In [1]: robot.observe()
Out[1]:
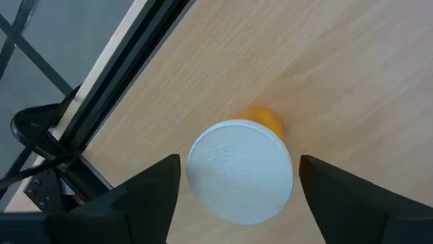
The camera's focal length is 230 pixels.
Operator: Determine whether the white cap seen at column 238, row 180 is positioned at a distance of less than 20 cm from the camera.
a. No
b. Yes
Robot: b.
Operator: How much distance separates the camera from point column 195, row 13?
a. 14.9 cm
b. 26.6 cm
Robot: a.
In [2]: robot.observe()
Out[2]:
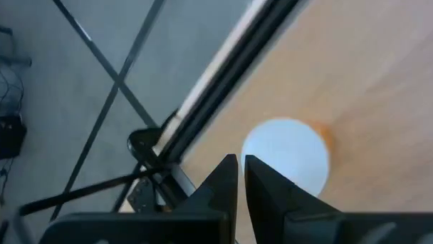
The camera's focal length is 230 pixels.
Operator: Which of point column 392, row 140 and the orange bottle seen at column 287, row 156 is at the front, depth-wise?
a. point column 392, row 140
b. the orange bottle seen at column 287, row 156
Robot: b.
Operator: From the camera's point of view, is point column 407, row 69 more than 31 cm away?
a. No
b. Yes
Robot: a.
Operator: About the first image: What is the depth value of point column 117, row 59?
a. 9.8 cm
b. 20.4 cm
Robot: b.
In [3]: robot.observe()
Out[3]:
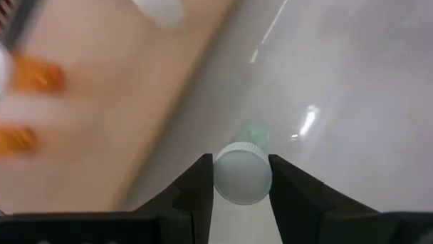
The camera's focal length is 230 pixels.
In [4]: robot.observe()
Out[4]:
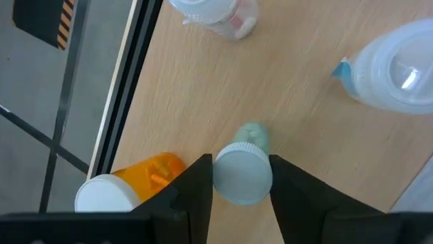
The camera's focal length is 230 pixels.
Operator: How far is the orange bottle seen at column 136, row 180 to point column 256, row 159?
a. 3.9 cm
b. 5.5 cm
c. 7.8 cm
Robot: c.
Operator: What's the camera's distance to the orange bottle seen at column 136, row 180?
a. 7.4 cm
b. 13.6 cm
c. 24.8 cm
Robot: b.
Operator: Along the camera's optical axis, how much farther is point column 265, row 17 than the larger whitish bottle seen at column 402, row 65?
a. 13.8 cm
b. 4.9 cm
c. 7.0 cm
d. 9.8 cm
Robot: c.
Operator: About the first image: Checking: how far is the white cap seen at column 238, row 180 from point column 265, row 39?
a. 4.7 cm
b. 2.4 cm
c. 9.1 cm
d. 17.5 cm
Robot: c.
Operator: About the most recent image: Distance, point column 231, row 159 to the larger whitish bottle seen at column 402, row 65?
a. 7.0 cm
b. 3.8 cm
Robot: a.
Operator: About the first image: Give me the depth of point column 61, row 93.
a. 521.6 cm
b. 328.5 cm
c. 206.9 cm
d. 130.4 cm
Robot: d.
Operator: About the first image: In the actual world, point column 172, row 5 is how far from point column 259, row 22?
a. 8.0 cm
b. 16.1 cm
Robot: a.
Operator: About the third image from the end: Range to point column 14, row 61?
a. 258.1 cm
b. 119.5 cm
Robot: a.
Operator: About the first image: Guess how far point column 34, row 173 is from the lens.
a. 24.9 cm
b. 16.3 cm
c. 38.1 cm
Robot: b.
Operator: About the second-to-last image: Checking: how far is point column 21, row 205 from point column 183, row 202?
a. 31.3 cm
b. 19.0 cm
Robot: a.
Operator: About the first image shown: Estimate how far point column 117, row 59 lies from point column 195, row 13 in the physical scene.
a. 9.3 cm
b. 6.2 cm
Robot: a.
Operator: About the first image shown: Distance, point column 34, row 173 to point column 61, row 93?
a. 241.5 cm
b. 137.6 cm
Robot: b.
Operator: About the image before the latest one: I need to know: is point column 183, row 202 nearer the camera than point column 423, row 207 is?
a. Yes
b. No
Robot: a.
